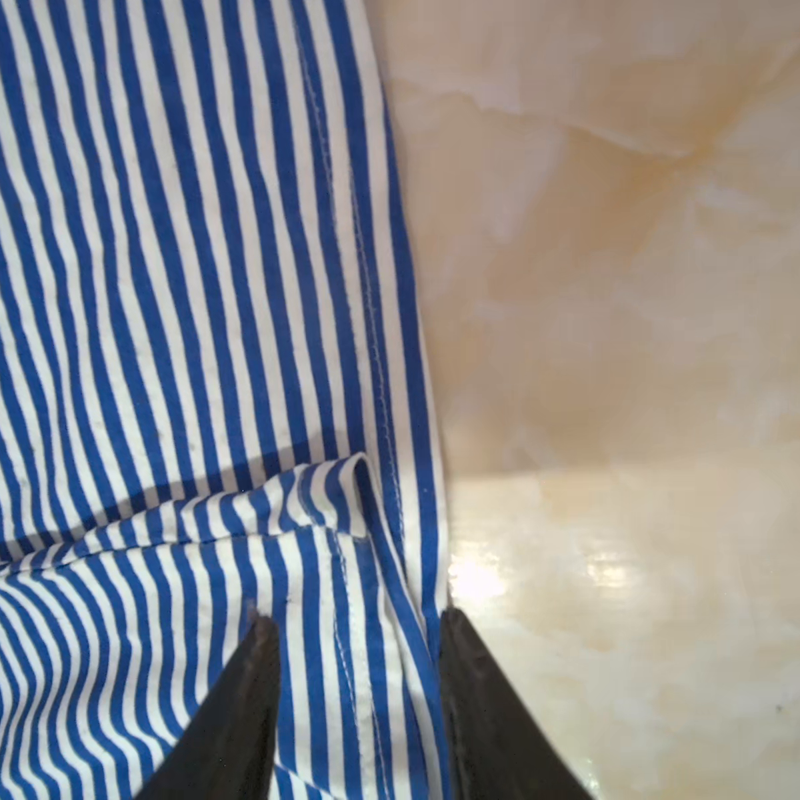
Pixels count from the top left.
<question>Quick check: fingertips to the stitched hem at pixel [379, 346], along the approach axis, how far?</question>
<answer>1.8 inches</answer>
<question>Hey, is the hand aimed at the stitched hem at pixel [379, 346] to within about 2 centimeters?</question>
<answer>no</answer>
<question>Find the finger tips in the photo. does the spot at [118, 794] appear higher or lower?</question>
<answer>lower</answer>
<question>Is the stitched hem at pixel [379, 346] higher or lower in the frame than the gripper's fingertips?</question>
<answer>higher</answer>
